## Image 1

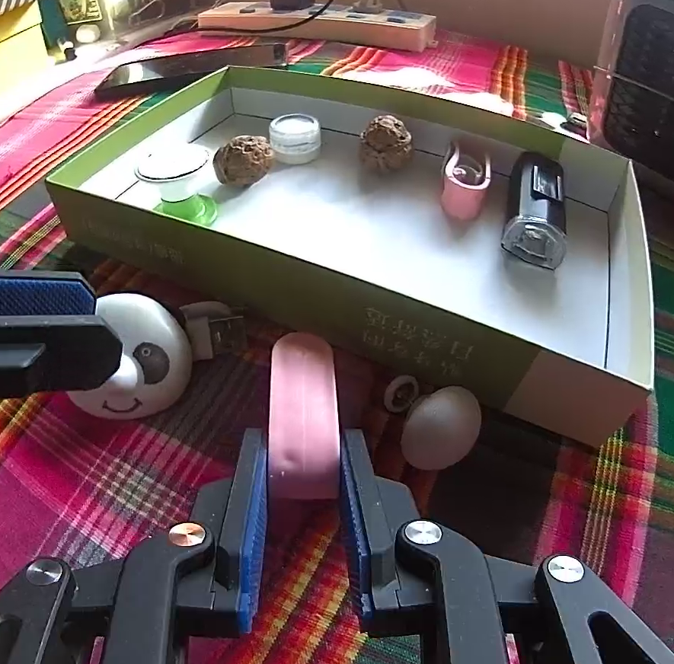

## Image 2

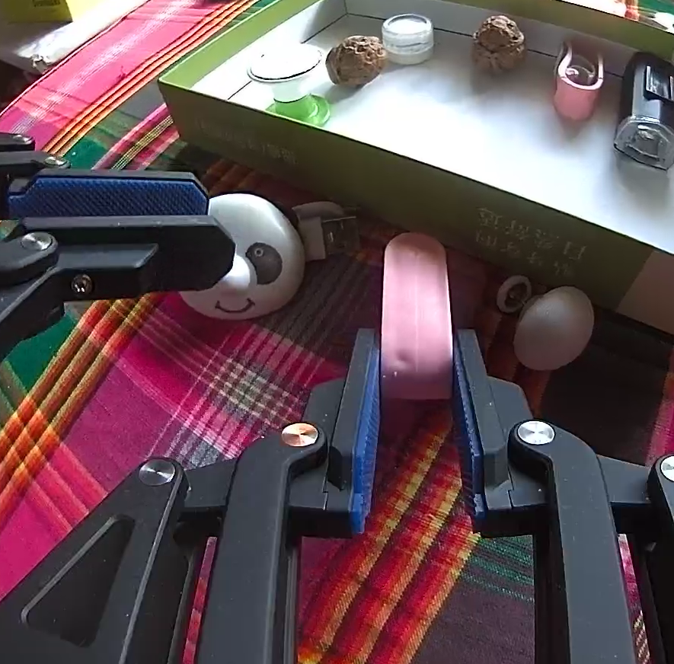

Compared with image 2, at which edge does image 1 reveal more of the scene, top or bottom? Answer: top
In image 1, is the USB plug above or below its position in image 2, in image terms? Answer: below
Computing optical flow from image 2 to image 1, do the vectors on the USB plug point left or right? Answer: left
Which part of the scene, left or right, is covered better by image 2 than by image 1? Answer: left
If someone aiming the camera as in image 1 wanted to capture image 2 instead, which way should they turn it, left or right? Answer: left
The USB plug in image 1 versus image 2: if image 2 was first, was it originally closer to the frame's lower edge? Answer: no
